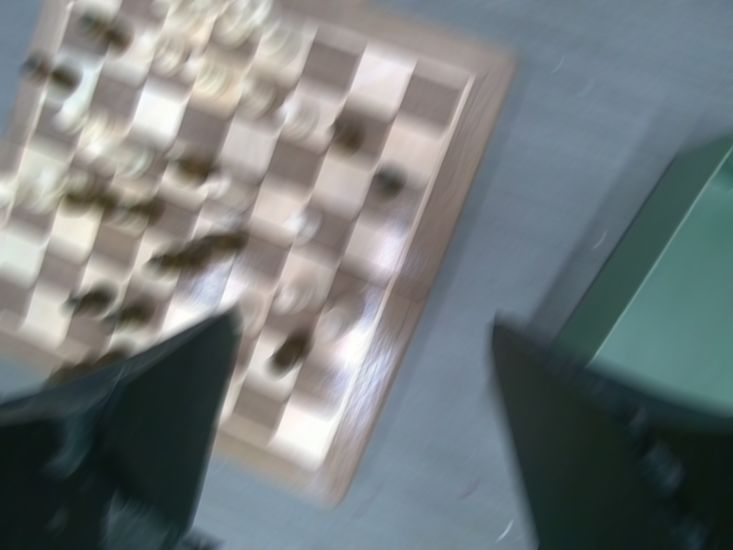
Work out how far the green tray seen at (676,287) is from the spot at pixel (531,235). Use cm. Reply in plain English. Roughly 8.9 centimeters.
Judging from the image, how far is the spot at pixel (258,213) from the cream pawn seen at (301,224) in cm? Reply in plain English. 4.3 centimeters or so.
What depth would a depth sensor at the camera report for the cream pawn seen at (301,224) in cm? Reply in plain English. Depth: 23.6 centimeters.
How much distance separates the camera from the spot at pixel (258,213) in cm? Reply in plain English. Close to 26.6 centimeters.
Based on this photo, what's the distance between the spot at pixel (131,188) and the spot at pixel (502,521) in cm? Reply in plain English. Roughly 31.5 centimeters.
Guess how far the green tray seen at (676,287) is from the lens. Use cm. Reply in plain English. Somewhere near 26.2 centimeters.
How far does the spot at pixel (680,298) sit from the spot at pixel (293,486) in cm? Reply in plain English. Just about 25.9 centimeters.
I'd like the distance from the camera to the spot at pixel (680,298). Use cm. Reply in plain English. Roughly 26.3 centimeters.
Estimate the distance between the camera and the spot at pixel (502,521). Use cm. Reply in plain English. I'd say 28.6 centimeters.
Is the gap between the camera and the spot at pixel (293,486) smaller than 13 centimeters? no
